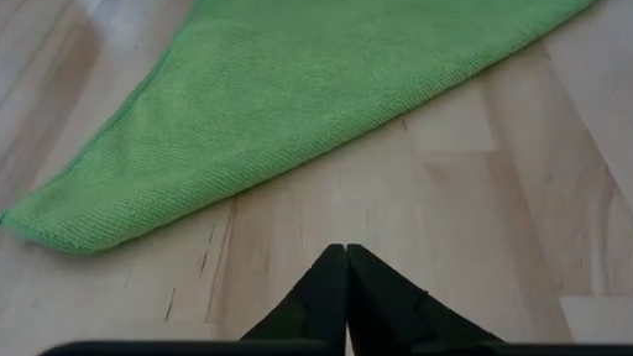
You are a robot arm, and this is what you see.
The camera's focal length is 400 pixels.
> I need the actual distance from the spot at pixel (x=628, y=291) to the spot at pixel (x=487, y=104), not the on-screen one. Use cm. Digits only.
11.8
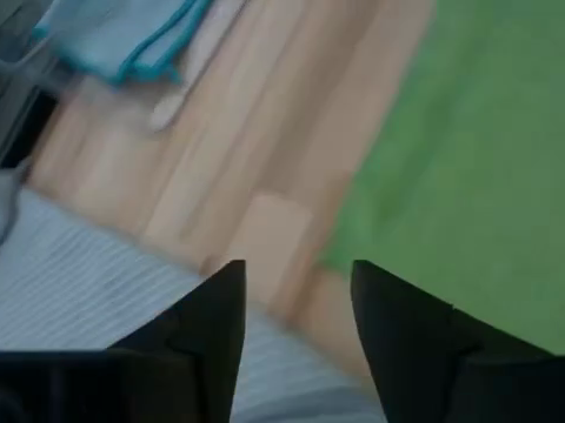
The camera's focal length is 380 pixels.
> I need the actual distance from the spot at pixel (x=466, y=128) to the spot at pixel (x=319, y=85), not the on-screen one. Use cm. Digits only.
9.2
